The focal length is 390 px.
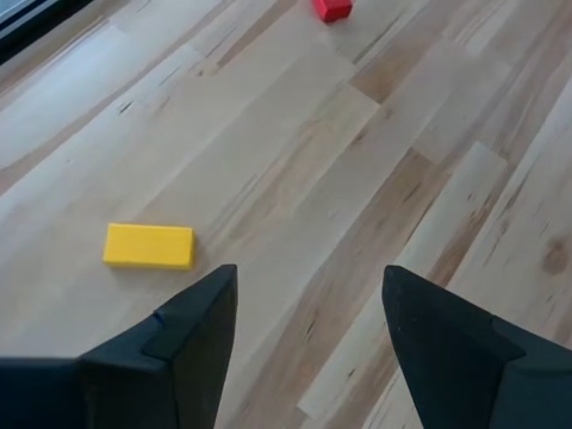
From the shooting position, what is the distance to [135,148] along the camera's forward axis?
31.6 cm

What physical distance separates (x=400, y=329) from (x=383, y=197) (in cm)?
24.3

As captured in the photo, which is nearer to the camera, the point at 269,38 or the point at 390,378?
the point at 390,378

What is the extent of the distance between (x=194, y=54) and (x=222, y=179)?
0.129 metres

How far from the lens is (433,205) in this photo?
33.0 centimetres

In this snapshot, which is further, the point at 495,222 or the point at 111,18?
the point at 111,18

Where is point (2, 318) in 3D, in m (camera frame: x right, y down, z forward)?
(-0.198, 0.073, 0.264)

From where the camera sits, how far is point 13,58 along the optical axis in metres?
0.330

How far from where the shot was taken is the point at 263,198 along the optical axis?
315 millimetres

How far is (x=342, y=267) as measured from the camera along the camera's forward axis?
30.3 centimetres

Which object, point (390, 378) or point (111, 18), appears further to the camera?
point (111, 18)

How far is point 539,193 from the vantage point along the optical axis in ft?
1.131

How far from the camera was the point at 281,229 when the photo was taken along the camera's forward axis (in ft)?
1.011

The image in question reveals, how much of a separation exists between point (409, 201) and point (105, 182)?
0.816 feet

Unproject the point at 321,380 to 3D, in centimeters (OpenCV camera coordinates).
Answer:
(2.5, 11.9, 27.5)

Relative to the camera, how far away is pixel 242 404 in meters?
0.265

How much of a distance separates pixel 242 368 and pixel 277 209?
12.3 cm
